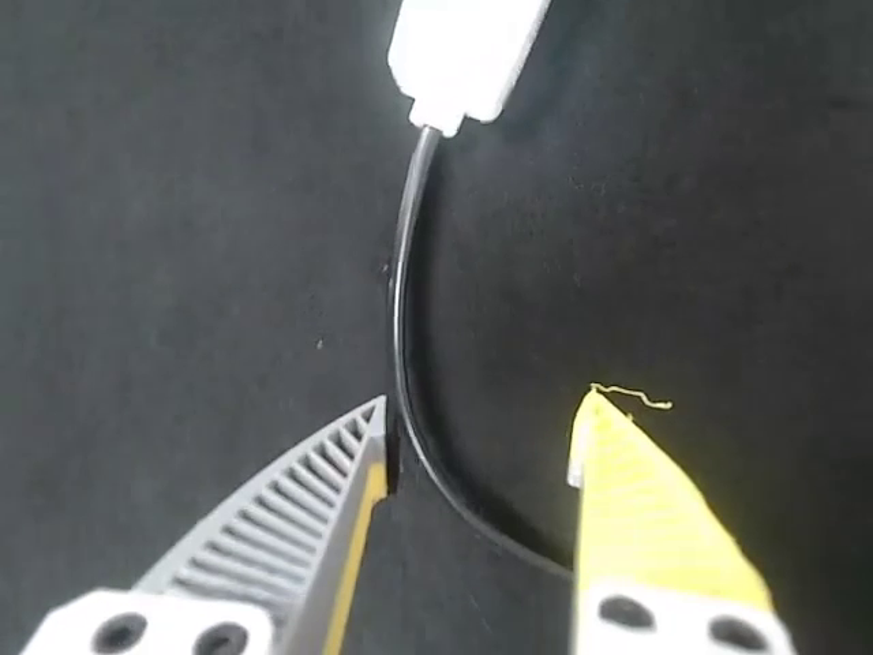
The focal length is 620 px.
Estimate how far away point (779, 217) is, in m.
0.15
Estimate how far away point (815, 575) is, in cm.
14.9
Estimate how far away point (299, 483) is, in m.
0.10
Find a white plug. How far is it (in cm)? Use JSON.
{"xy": [459, 51], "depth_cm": 14.7}
